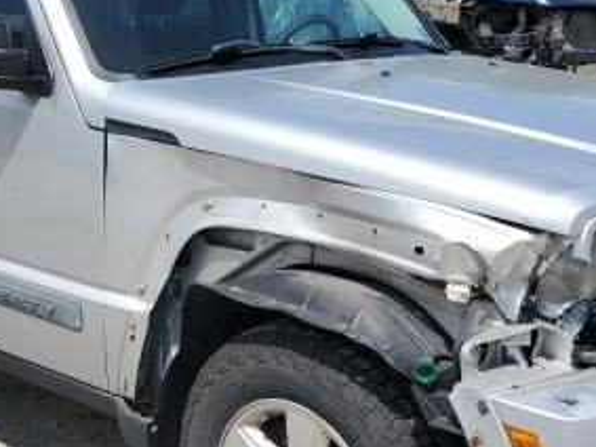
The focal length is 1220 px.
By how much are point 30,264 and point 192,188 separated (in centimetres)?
75

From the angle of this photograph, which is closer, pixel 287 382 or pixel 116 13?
pixel 287 382

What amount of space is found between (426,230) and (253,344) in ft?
1.96

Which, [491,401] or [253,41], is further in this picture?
[253,41]

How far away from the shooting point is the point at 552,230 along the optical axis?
2.65 meters

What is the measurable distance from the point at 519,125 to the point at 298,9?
1275mm

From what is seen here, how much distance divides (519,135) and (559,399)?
0.76 m

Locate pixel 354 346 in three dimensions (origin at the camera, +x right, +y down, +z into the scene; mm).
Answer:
(137, 298, 2953)

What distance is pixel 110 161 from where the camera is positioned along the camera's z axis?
3451mm

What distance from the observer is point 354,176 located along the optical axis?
9.58ft

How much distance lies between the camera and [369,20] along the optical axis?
441 centimetres

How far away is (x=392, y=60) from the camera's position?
4093 mm

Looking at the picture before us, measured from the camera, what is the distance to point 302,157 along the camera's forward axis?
119 inches

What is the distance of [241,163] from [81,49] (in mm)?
718

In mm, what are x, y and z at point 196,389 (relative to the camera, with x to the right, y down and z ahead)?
(-270, 441, 3237)

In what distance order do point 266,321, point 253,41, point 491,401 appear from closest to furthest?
point 491,401 < point 266,321 < point 253,41

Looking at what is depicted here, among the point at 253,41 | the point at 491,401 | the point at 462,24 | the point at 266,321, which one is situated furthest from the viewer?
the point at 462,24

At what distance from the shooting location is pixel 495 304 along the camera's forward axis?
2.73 m

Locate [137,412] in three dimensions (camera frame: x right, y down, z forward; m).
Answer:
(-0.47, 0.55, 3.52)

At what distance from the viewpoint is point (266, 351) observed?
3.07 meters

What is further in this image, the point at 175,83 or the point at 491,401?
the point at 175,83

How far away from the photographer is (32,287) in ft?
12.2

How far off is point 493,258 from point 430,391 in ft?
1.08
